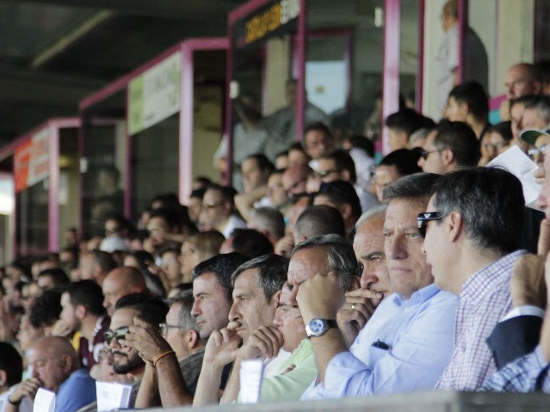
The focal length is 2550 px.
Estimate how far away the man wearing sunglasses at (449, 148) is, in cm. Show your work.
Edge pixels: (422, 147), (480, 147)
Actual size: about 23.0 cm
Size in pixels = 480 - 422 = 58 px
Depth = focal length * actual size / size in pixels = 2550 * 23.0 / 58 = 1011.2 cm
